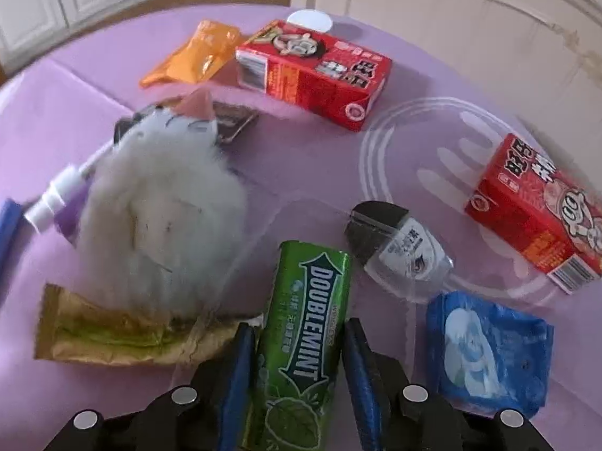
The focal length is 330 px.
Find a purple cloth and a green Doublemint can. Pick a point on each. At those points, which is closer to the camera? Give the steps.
Purple cloth: at (425, 146), depth ≈ 18.4 cm
Green Doublemint can: at (298, 352), depth ≈ 11.0 cm
Compare the depths: 11.0 < 18.4
Closer: green Doublemint can
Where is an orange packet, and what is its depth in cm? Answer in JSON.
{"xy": [210, 48], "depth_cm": 16.7}
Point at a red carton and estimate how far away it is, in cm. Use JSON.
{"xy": [319, 72], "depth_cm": 16.3}
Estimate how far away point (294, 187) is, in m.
0.164
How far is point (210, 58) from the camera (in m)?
0.167
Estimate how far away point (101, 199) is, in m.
0.099
